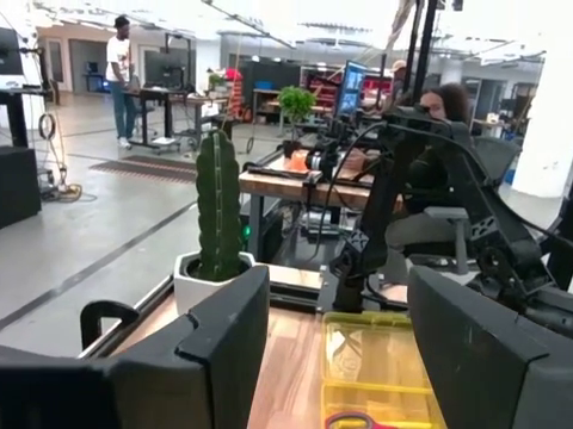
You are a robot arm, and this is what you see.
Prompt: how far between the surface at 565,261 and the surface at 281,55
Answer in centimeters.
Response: Just about 539.2 centimeters.

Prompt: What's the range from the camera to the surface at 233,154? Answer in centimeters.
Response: About 62.6 centimeters from the camera.

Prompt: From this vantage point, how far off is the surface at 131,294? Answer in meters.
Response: Depth: 2.451 meters.

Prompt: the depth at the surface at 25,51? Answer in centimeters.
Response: It's 380.6 centimeters away.

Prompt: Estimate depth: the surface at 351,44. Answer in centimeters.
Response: It's 521.5 centimeters away.

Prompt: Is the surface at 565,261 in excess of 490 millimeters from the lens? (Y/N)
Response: Y

